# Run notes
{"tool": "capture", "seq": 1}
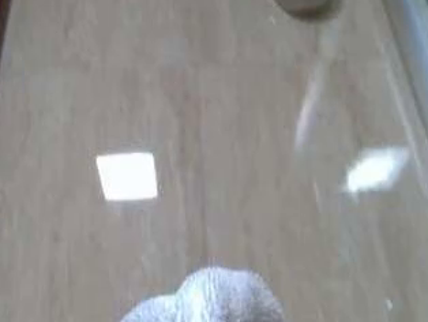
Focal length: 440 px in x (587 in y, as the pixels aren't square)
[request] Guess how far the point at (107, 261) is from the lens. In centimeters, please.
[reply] 39.3 cm
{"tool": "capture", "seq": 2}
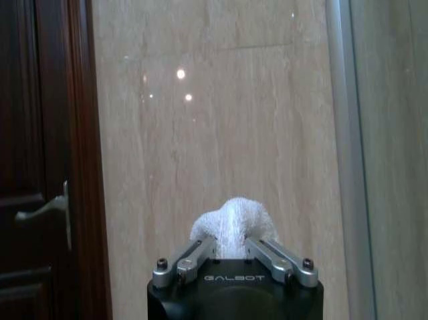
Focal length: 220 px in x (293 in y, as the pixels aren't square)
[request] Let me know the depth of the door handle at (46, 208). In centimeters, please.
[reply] 49.3 cm
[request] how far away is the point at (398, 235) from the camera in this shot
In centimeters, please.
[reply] 50.9 cm
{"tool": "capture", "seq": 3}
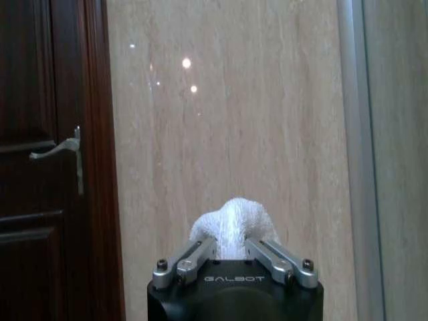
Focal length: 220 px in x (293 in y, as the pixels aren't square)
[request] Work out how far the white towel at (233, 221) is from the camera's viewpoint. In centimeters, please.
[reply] 17.6 cm
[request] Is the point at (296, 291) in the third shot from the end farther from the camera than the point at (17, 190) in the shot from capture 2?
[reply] No
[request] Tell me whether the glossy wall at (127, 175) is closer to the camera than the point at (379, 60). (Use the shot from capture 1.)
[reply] Yes
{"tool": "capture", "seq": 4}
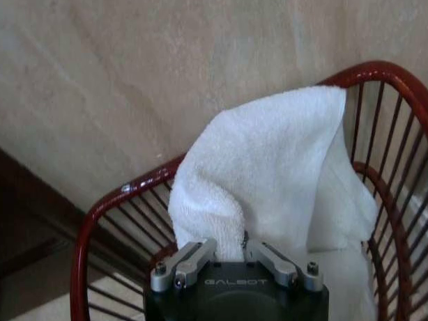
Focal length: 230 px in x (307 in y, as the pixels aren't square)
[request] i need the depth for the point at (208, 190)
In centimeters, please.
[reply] 18.8 cm
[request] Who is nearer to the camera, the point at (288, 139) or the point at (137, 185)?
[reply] The point at (288, 139)
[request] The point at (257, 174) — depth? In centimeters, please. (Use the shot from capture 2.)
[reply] 45.1 cm
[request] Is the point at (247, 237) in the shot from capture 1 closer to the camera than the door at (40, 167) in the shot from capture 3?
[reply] Yes
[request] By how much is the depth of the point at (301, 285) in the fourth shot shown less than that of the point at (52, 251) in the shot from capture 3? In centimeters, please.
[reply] 42.1 cm
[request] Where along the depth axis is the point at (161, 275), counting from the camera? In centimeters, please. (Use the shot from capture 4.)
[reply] 12.6 cm
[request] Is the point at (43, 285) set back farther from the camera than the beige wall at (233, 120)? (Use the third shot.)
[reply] Yes
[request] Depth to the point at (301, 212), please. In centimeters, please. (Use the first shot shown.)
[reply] 42.5 cm
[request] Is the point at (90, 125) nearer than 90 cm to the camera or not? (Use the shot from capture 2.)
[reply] Yes
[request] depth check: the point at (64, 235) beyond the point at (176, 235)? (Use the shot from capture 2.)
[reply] Yes
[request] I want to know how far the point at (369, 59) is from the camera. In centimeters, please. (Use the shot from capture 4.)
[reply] 23.7 cm
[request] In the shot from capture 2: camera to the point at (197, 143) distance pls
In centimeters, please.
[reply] 45.0 cm
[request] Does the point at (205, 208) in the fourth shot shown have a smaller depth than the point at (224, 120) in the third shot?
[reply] Yes
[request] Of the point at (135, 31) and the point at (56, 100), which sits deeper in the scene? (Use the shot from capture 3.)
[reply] The point at (56, 100)
